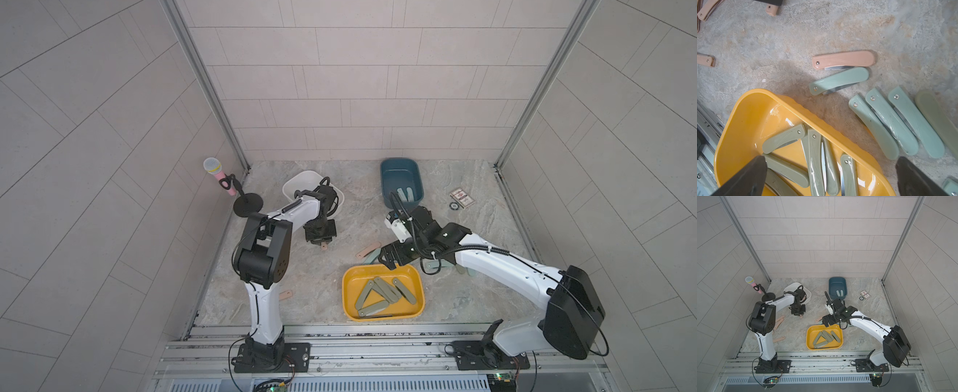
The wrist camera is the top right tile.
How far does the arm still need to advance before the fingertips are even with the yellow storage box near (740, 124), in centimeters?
10.4 centimeters.

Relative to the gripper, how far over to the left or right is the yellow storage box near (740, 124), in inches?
Left by 5.7 inches.

